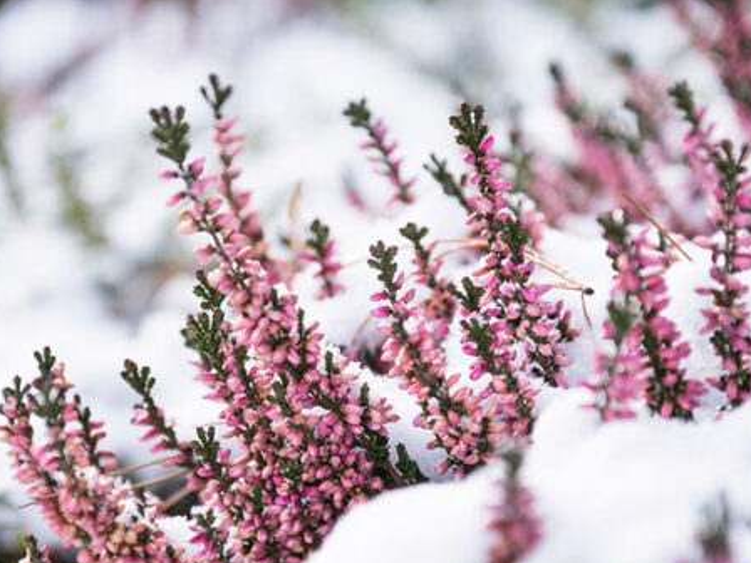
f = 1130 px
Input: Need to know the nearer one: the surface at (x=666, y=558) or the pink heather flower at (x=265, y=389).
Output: The surface at (x=666, y=558) is closer.
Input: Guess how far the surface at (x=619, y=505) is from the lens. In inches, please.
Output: About 8.6 in.
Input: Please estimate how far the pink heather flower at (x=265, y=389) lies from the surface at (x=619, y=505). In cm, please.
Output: My estimate is 8.2 cm.
